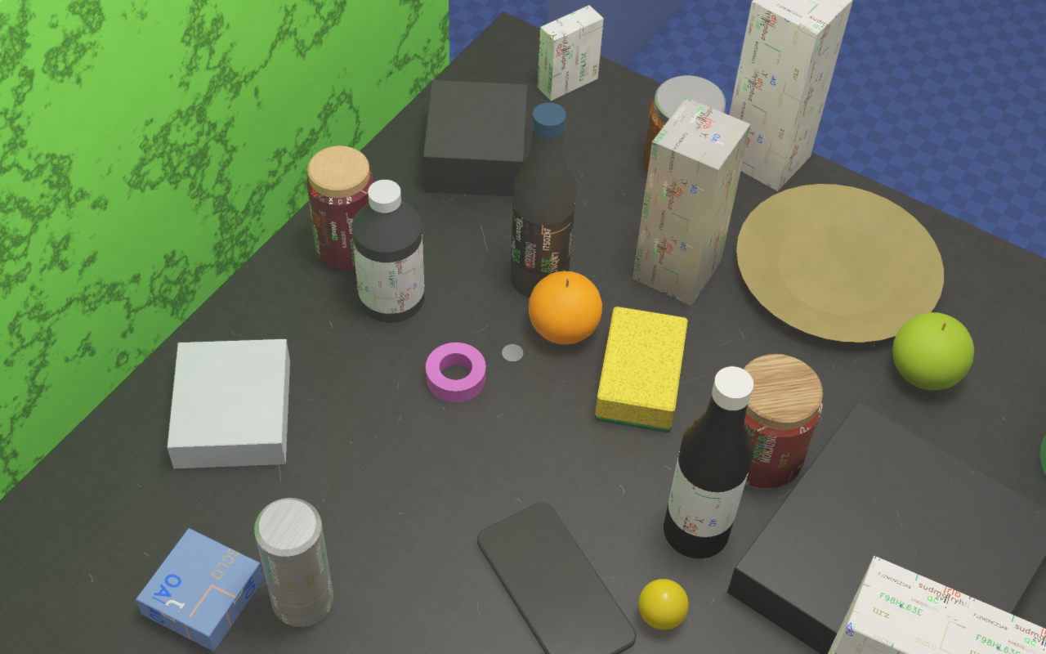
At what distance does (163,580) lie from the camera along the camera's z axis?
120.3 cm

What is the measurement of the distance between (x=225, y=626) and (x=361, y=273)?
1.198 ft

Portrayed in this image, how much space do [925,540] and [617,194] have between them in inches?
20.13

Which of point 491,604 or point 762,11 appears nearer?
point 491,604

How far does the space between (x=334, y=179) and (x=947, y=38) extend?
197.0cm

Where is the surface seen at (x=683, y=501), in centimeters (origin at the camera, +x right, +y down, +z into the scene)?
(13.7, 14.9, 120.6)

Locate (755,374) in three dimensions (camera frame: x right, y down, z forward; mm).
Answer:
(206, 42, 1250)

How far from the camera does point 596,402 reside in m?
1.36

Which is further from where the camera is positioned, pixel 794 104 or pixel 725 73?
pixel 725 73

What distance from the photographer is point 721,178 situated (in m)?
1.31

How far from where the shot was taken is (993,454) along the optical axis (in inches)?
52.83

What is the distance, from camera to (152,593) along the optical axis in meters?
1.20

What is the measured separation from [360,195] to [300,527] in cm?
38.5

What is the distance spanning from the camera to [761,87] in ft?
4.78

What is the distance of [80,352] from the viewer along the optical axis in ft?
4.72

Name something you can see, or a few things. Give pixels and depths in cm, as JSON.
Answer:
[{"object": "bottle", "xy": [711, 470], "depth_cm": 115.3}]

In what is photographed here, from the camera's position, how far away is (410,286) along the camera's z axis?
54.47 inches

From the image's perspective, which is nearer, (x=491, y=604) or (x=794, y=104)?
(x=491, y=604)
